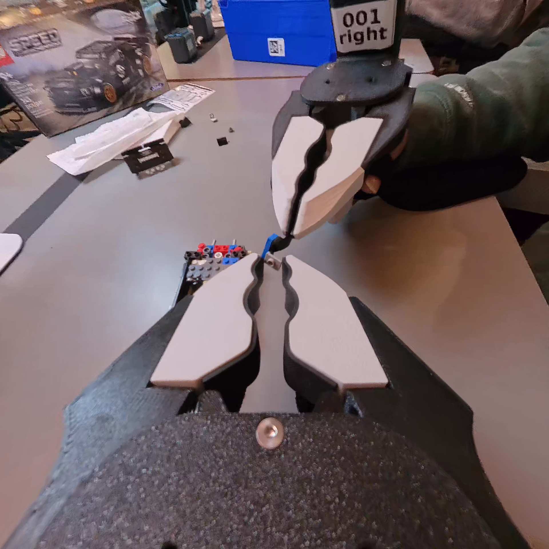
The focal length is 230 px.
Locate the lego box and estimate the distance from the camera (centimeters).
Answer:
(83, 65), 40.7 centimeters

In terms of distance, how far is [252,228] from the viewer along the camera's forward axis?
274mm

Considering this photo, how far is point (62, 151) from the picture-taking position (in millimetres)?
403

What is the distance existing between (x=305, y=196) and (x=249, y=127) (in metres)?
0.347

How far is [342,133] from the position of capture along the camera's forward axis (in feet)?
0.492

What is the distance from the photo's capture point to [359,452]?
4.6 centimetres

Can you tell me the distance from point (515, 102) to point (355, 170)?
242mm

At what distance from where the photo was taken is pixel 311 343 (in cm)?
7.4

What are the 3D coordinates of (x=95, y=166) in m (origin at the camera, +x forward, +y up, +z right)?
(0.352, 0.165, -0.274)

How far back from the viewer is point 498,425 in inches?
6.15

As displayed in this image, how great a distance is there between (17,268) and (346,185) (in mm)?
368

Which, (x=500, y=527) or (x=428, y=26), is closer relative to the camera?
(x=500, y=527)

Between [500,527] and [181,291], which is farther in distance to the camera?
[181,291]

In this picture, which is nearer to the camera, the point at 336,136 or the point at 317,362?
the point at 317,362

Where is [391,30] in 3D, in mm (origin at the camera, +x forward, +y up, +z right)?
(151, 160, 76)

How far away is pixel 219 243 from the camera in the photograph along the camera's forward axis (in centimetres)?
26.5

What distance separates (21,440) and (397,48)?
15.63 inches

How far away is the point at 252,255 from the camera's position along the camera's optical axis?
12.2 centimetres
